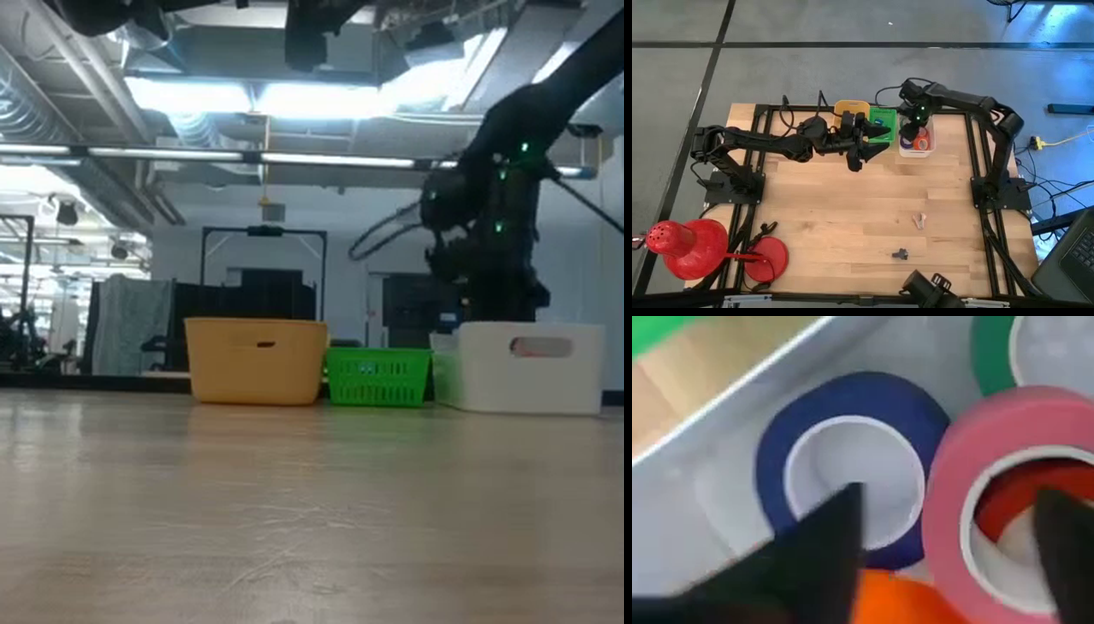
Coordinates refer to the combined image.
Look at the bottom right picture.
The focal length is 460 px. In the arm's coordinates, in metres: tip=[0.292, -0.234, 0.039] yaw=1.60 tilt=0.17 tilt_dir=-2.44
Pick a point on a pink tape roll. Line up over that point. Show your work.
Pink tape roll: at (949, 507)
Where the gripper would land: (954, 503)
Gap right in the picture ≈ -0.001 m
Gap up in the picture ≈ -0.001 m
Picture right, in the arm's axes = (cos(yaw), sin(yaw)) = (cos(1.60), sin(1.60)) = (-0.029, 1.000)
Picture up, in the arm's axes = (-sin(yaw), cos(yaw)) = (-1.000, -0.029)
Move = gap right × picture right + gap up × picture up = -0.001 × (-0.029, 1.000) + (-0.001) × (-1.000, -0.029) = (0.001, -0.001) m
Target = tip + move = (0.292, -0.234) + (0.001, -0.001) = (0.293, -0.235) m
Length of the move = √(0.001² + (-0.001)²) = 0.001 m
Lined up to begin with (within 0.02 m)? 0.001 < 0.02, so yes
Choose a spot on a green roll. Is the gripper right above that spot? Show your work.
Green roll: at (1091, 321)
Where the gripper would land: (954, 503)
Gap right in the picture ≈ 0.035 m
Gap up in the picture ≈ 0.042 m
Picture right, in the arm's axes = (cos(yaw), sin(yaw)) = (cos(1.60), sin(1.60)) = (-0.029, 1.000)
Picture up, in the arm's axes = (-sin(yaw), cos(yaw)) = (-1.000, -0.029)
Move = gap right × picture right + gap up × picture up = 0.035 × (-0.029, 1.000) + 0.042 × (-1.000, -0.029) = (-0.043, 0.034) m
Target = tip + move = (0.292, -0.234) + (-0.043, 0.034) = (0.249, -0.200) m
Length of the move = √((-0.043)² + 0.034²) = 0.055 m
Lined up (within 0.02 m)? 0.055 ≥ 0.02, so no
